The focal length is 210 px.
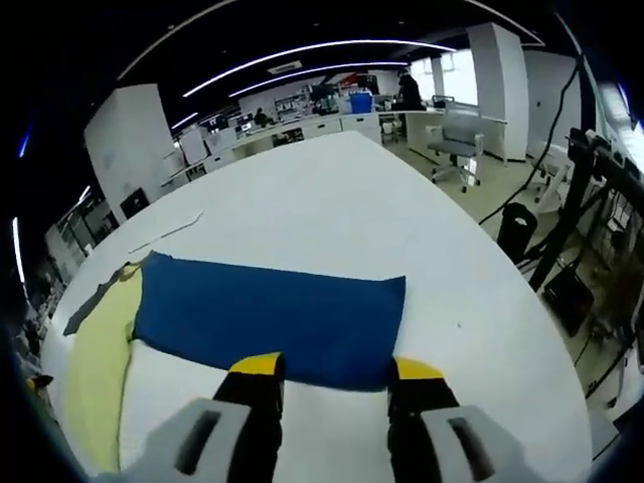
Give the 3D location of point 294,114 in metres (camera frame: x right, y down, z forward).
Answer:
(-1.037, -3.869, 4.749)

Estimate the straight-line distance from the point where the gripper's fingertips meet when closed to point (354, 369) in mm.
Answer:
25

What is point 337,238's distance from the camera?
255mm

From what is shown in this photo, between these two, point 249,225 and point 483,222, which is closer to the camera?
point 249,225

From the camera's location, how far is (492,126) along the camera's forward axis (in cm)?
192.6

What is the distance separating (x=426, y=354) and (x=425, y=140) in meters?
3.047

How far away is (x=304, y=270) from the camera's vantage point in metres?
0.224

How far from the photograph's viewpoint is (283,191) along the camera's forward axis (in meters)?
0.416

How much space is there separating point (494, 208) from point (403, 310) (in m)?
2.118

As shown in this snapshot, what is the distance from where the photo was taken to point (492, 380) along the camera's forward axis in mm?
99

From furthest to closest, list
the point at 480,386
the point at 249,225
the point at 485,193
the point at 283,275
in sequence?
the point at 485,193 → the point at 249,225 → the point at 283,275 → the point at 480,386

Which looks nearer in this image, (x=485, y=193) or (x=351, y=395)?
(x=351, y=395)

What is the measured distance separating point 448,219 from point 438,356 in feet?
0.593

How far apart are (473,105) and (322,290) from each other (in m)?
2.561

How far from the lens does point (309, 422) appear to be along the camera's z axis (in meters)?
0.110

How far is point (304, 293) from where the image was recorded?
19.7cm

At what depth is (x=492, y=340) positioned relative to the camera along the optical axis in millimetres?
121

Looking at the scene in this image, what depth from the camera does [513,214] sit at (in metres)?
1.023

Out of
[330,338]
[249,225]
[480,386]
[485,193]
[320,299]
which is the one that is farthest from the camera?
[485,193]

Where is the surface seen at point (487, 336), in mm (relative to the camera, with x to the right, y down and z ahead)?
(121, 62, 125)

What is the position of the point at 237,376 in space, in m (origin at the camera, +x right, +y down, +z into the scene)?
(-0.043, 0.054, 0.078)

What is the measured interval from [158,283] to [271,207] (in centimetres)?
24.1

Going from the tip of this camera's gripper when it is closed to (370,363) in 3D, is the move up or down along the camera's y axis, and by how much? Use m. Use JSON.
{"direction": "down", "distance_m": 0.020}

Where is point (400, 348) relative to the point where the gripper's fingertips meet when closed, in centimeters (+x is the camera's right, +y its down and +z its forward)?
(3.9, 1.2, 1.3)

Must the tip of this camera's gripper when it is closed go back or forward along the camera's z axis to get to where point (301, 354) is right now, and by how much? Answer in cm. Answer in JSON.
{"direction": "forward", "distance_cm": 2.2}

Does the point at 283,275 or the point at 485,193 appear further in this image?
the point at 485,193

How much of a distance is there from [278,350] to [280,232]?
17.8 centimetres
